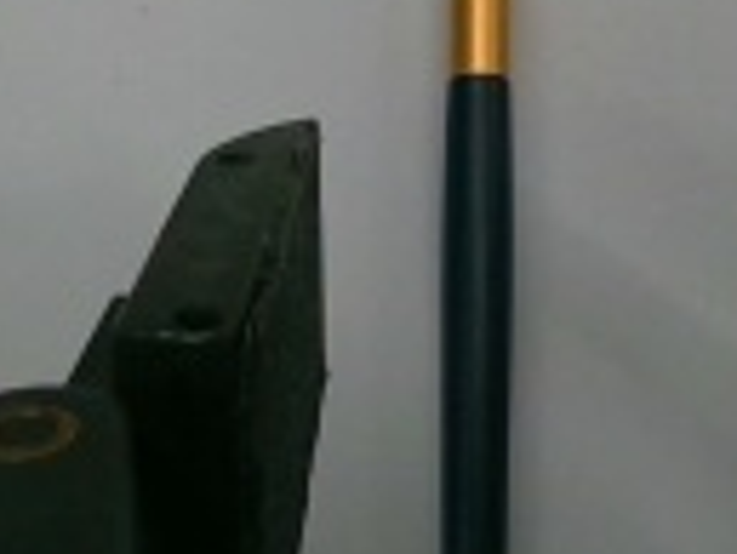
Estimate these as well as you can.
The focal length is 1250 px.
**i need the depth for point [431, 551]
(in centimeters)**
14.1

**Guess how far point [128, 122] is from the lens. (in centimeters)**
15.0

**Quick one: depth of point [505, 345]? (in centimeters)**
14.2

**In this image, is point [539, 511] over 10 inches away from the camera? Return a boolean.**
false

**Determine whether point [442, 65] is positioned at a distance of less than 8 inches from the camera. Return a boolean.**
true

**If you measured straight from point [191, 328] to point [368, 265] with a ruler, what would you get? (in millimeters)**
72

